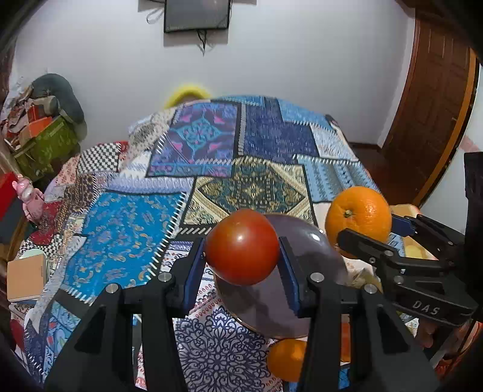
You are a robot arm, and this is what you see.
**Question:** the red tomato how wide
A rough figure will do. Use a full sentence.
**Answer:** The red tomato has a width of 4 centimeters.

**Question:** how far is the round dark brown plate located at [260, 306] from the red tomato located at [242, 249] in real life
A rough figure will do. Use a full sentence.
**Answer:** The round dark brown plate located at [260, 306] lies at a distance from the red tomato located at [242, 249] of about 15 centimeters.

